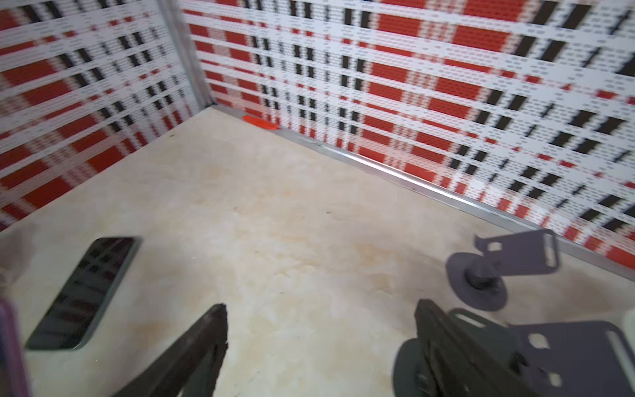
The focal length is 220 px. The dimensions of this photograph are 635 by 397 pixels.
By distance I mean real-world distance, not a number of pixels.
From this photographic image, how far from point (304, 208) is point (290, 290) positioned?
0.141 m

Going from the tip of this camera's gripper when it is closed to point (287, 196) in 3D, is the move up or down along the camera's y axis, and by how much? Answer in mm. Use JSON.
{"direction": "up", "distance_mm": 46}

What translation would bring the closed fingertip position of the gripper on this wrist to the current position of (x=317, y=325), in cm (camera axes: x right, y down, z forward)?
(-0.4, 11.5, 20.4)

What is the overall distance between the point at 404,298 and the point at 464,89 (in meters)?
0.322

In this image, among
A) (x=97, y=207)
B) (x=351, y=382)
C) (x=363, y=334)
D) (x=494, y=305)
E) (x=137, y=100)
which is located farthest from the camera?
(x=137, y=100)

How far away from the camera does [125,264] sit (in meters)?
0.341

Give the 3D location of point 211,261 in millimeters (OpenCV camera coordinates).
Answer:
(-175, 101, 353)

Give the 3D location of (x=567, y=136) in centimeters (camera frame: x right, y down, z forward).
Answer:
(36.8, -8.0, 33.1)

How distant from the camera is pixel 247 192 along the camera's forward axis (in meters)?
0.444

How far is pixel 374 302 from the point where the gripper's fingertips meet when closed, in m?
0.254

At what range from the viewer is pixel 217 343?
8.7 centimetres

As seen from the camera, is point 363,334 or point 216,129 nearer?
point 363,334

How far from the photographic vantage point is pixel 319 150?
1.807 ft

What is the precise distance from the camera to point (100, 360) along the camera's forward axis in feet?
0.895

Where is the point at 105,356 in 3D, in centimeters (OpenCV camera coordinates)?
(-26.9, 18.9, 27.5)

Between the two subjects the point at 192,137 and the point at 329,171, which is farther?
the point at 192,137

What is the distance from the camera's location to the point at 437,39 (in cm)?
33.5

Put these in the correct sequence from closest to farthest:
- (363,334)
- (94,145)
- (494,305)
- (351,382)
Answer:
(351,382), (363,334), (494,305), (94,145)

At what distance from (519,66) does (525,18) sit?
0.183ft

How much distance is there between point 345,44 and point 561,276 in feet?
1.645

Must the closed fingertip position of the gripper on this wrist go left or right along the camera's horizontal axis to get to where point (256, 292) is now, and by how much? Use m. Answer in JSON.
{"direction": "left", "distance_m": 0.094}

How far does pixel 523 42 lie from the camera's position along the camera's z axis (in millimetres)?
292

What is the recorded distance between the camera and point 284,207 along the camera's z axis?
0.419m

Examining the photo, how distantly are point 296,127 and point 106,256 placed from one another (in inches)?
17.93

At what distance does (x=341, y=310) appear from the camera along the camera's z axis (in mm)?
311

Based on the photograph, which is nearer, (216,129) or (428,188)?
(428,188)

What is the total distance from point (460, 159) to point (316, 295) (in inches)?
14.46
